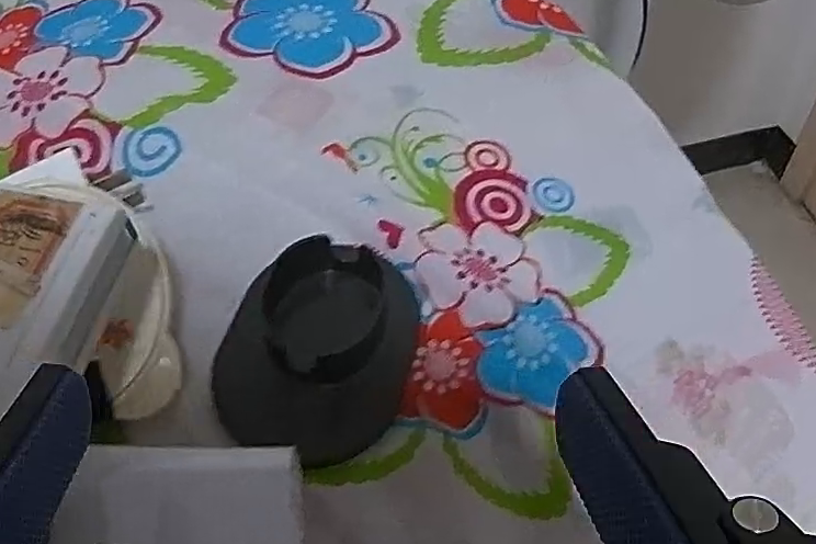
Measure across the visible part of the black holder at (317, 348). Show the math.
Real size ≈ 5.5 cm
Edges: (232, 320), (408, 383)
Size in pixels = √((408 − 232)² + (383 − 320)²) = 187 px
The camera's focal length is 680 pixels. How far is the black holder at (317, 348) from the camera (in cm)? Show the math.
Depth = focal length × real size ÷ size in pixels = 680 × 5.5 ÷ 187 = 20.0 cm
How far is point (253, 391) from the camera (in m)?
0.179
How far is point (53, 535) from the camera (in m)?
0.129
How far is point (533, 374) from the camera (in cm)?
17.9
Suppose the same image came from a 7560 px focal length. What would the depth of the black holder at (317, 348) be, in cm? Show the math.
Depth = focal length × real size ÷ size in pixels = 7560 × 5.5 ÷ 187 = 222.4 cm
